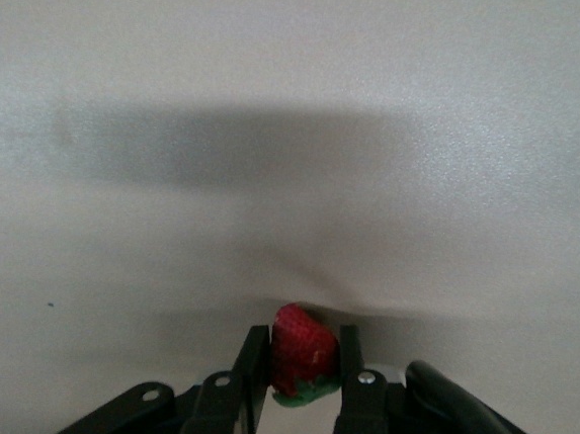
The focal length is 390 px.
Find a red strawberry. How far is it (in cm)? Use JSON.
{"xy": [305, 364], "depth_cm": 14.0}
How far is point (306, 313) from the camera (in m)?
0.164
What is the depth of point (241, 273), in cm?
16.4
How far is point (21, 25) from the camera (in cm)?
15.6
